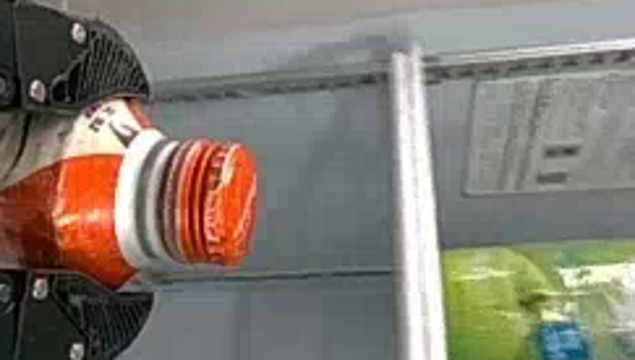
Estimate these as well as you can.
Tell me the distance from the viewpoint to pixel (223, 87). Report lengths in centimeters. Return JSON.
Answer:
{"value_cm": 34.2}
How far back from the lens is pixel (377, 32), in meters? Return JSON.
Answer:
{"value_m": 0.306}
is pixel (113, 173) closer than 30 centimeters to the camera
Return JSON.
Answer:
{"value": true}
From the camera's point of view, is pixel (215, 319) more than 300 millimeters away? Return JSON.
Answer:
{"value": true}
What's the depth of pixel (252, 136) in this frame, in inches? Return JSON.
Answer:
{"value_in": 15.2}
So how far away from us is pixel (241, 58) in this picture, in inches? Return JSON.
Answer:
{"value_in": 12.9}
